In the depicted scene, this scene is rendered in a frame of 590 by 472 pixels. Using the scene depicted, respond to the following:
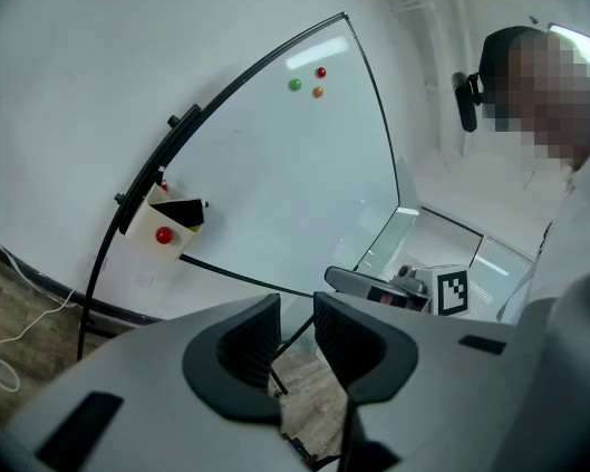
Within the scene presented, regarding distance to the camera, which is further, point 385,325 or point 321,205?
point 321,205

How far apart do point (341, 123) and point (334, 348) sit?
596mm

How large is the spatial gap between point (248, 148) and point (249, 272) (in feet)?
1.326

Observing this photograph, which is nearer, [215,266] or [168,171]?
[168,171]

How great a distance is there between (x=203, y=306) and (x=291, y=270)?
2.392ft

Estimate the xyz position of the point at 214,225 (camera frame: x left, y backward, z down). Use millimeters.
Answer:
(211, -416, -23)

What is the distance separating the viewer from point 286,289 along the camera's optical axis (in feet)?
2.521

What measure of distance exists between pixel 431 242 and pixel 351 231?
7.852 ft

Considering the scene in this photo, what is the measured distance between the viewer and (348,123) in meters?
0.486

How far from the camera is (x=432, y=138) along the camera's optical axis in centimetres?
177.9

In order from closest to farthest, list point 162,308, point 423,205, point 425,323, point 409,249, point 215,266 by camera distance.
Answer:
point 425,323 → point 215,266 → point 162,308 → point 423,205 → point 409,249

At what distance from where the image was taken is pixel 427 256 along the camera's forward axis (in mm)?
2312

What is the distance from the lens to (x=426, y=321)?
2.64 inches

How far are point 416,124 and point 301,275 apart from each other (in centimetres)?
209.0

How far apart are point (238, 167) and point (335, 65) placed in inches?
16.94

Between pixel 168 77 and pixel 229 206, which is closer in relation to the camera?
pixel 168 77

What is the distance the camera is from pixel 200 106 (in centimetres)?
25.6

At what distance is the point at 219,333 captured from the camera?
6.7 cm

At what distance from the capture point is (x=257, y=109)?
0.320 m

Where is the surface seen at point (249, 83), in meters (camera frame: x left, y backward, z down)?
(0.102, -0.275, -0.336)

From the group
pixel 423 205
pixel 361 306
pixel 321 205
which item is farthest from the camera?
pixel 423 205

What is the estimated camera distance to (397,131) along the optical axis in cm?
127.1

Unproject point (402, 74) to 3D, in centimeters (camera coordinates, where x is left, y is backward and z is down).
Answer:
(-100.1, -95.7, -143.9)
